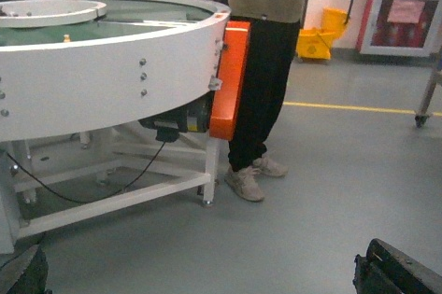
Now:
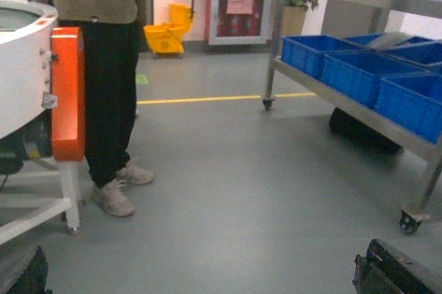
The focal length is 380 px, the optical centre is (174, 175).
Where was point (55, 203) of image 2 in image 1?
[197, 176]
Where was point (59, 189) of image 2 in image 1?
[202, 165]
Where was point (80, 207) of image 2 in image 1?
[215, 185]
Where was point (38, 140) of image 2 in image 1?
[199, 116]
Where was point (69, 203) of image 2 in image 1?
[209, 178]
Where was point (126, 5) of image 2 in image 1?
[295, 5]
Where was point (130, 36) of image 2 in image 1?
[292, 35]
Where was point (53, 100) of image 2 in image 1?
[218, 83]
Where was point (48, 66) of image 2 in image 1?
[218, 54]
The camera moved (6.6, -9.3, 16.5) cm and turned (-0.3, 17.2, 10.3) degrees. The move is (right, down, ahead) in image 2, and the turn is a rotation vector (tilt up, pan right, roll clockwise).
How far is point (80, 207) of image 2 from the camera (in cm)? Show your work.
Match in image 1: (215, 185)
Lens distortion: small
With the camera's turn undone = (215, 185) rotated by (0.3, -17.2, -10.3) degrees = (101, 186)
Parallax in x = 101 - 80 = 21 px
Pixels from centre = 101 - 174 = -73 px
Depth = (focal length * move right - pixels from centre * move ahead) / parallax = (380 * 6.6 - (-73) * 16.5) / 21 = (2508 - (-1204.5)) / 21 = 3712.5 / 21 = 176.8 cm
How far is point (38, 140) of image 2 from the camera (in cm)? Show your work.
Match in image 1: (199, 116)
Lens distortion: small
With the camera's turn undone = (199, 116) rotated by (0.3, -17.2, -10.3) degrees = (72, 119)
Parallax in x = 72 - 38 = 34 px
Pixels from centre = 72 - 174 = -102 px
Depth = (focal length * move right - pixels from centre * move ahead) / parallax = (380 * 6.6 - (-102) * 16.5) / 34 = (2508 - (-1683)) / 34 = 4191 / 34 = 123.3 cm
